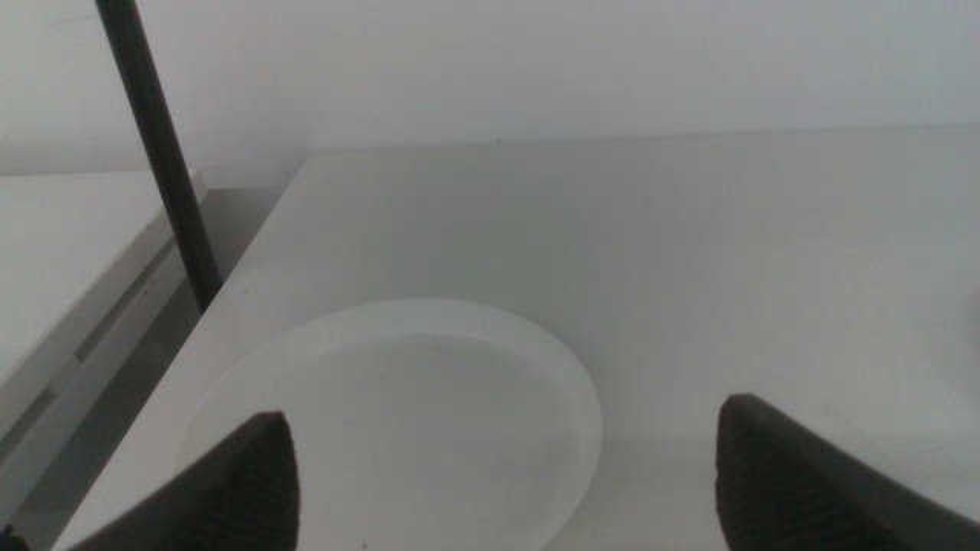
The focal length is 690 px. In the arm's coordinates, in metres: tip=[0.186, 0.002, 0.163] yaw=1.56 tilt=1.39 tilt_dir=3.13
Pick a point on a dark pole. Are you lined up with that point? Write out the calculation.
Dark pole: at (161, 153)
Going straight down, the gripper lands: below the picture
Gap right in the picture ≈ -0.194 m
Gap up in the picture ≈ 0.297 m
Picture right, in the arm's axes = (cos(yaw), sin(yaw)) = (cos(1.56), sin(1.56)) = (0.011, 1.000)
Picture up, in the arm's axes = (-sin(yaw), cos(yaw)) = (-1.000, 0.011)
Move = gap right * picture right + gap up * picture up = -0.194 * (0.011, 1.000) + 0.297 * (-1.000, 0.011) = (-0.299, -0.191) m
New position = tip + move = (0.186, 0.002) + (-0.299, -0.191) = (-0.113, -0.189) m
Distance to move = sqrt((-0.299)^2 + (-0.191)^2) = 0.355 m
Lined up (within 0.02 m)? 0.355 >= 0.02, so no
